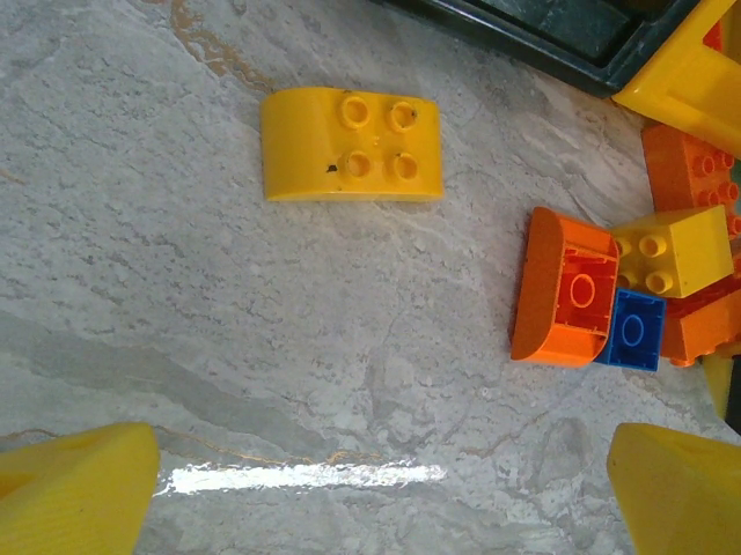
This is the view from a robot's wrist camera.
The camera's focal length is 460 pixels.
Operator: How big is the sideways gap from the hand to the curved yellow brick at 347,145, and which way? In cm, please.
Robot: 1 cm to the left, approximately.
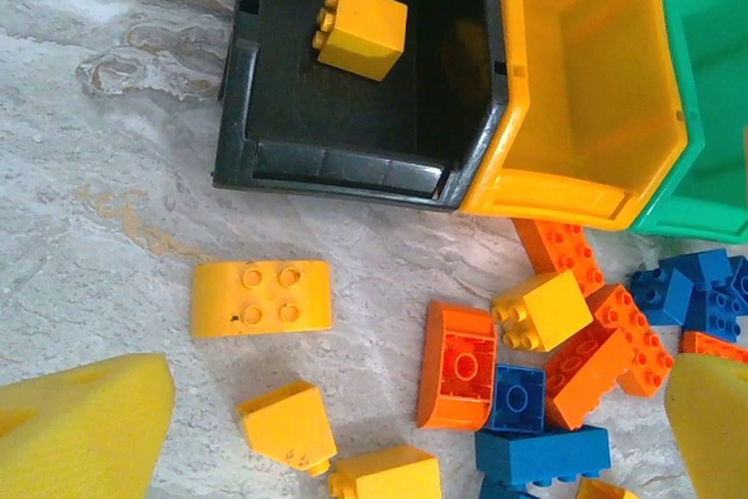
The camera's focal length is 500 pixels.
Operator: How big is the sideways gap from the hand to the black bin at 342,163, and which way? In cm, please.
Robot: 3 cm to the left, approximately.
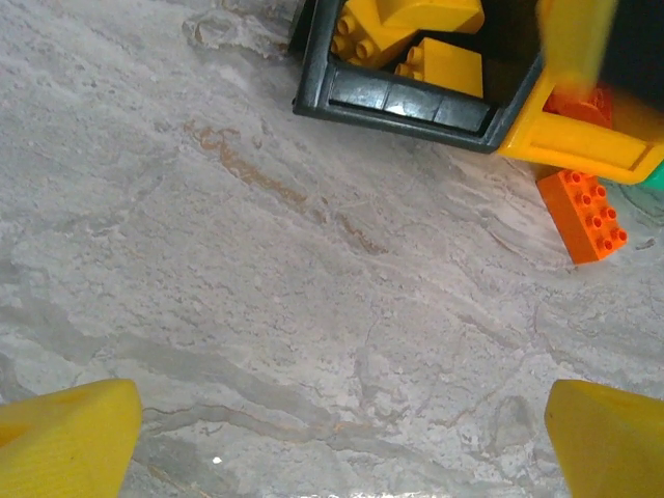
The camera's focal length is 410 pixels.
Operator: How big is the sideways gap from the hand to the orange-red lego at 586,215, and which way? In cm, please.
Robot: 16 cm to the right, approximately.
